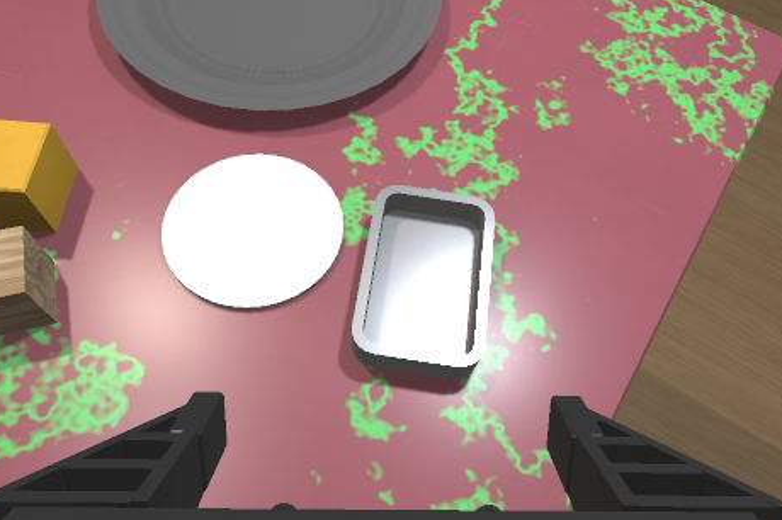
Q1. Looking at the wrist camera feed, what's the up/down separation between the block seen at x=17, y=175 and the gripper's pointing line?
A1. up: 3.7 centimetres

Q2. closest to fingertips? the coaster seen at x=252, y=231 / the spot at pixel x=327, y=136
A2. the coaster seen at x=252, y=231

Q3. If the gripper moves 30 centimetres in the direction it points, is it still short of the block seen at x=17, y=175, or not? Answer yes or no.
A3. no

